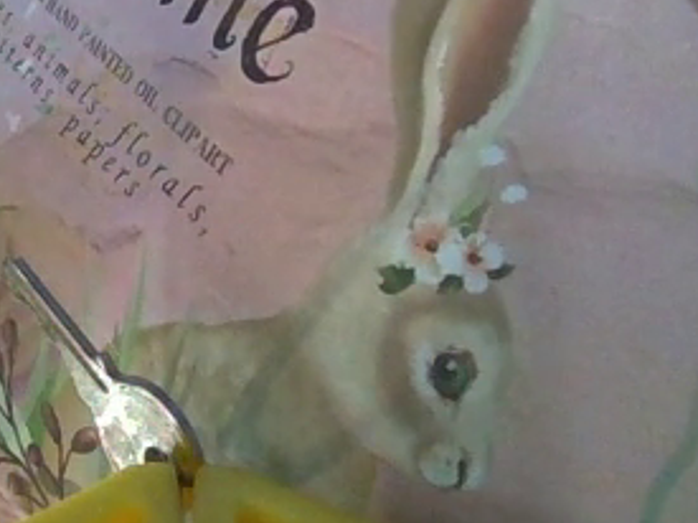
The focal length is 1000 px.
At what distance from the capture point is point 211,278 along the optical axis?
0.358 ft

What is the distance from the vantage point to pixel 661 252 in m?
0.084

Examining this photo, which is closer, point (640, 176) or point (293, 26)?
point (640, 176)

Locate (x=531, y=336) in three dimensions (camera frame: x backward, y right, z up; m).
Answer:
(-0.089, 0.015, -0.006)

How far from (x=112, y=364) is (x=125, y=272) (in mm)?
11

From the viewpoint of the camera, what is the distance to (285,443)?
0.101 metres

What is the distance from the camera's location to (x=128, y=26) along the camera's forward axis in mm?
121

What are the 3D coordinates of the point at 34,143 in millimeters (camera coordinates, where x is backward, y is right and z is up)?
(-129, -42, 16)

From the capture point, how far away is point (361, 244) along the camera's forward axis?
0.099 m

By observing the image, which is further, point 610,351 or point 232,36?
point 232,36

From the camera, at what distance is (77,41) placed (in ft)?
0.414

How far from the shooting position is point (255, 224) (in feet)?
0.350

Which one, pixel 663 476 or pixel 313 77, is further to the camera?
pixel 313 77

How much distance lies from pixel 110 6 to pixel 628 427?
80 millimetres

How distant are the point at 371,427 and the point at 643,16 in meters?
0.043

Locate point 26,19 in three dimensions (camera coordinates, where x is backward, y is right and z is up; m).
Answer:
(-0.133, -0.045, 0.034)

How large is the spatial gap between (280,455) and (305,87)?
0.124 ft

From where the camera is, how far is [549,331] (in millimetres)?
88

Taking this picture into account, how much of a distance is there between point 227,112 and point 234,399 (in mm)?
31

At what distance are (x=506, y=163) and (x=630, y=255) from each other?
0.044 feet

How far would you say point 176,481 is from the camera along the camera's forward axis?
9.0cm
